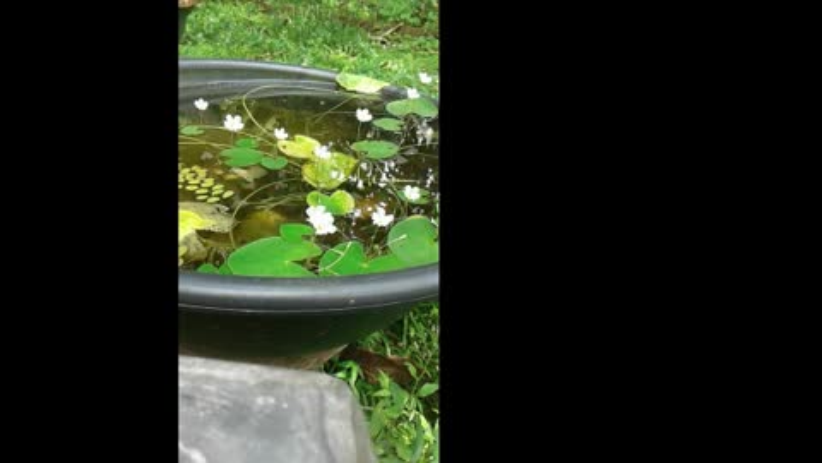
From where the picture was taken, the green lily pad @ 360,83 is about 2.51 metres away.
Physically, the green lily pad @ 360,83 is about 0.10 metres in length.
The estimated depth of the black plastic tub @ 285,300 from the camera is 1.77 metres.
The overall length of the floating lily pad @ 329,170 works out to 0.09 metres.
